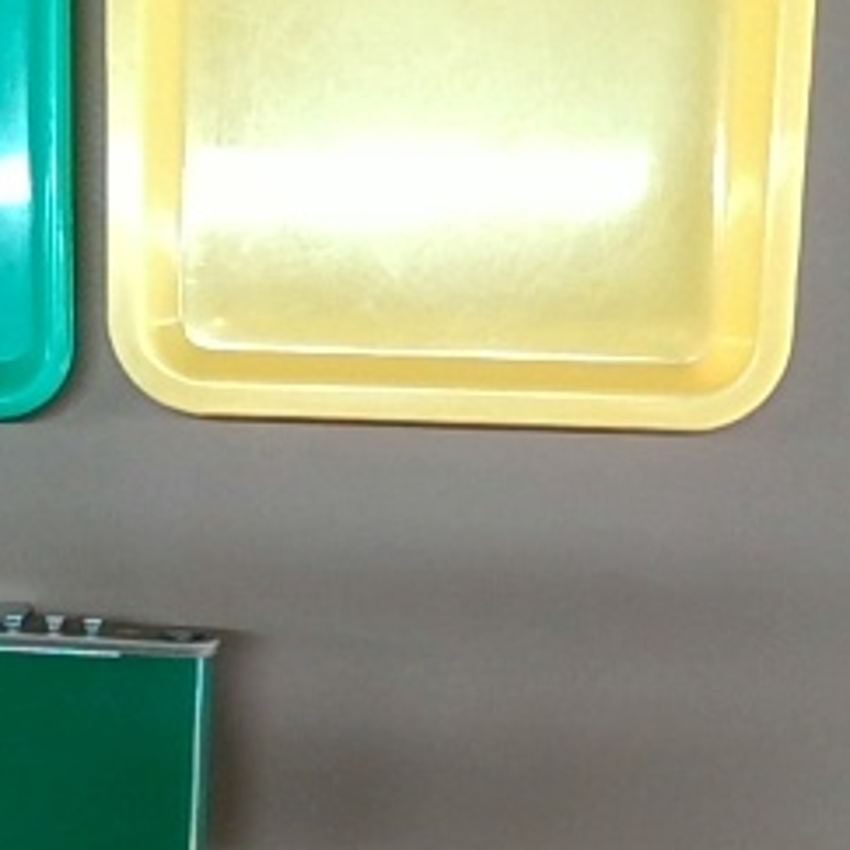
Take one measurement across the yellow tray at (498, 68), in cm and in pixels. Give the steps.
True size: about 26.4 cm
Opposite edges: (110, 68), (809, 68)
Apparent size = 809 - 110 = 699 px
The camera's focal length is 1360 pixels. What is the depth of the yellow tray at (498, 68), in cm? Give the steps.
Depth = focal length * true size / apparent size = 1360 * 26.4 / 699 = 51.4 cm
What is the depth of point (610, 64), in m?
0.532
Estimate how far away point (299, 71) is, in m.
0.530
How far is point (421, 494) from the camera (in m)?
0.556
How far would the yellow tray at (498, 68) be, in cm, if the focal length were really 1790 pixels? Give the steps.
Depth = focal length * true size / apparent size = 1790 * 26.4 / 699 = 67.6 cm
